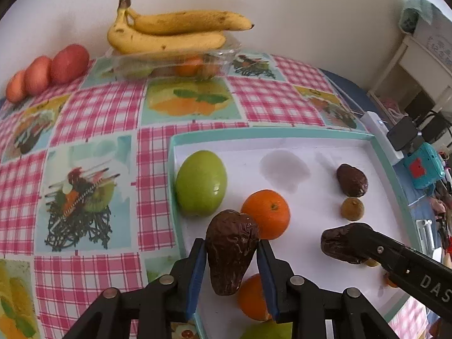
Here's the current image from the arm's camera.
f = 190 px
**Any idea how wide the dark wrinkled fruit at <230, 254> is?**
~2.9 cm.

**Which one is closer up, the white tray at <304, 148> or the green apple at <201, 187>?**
The green apple.

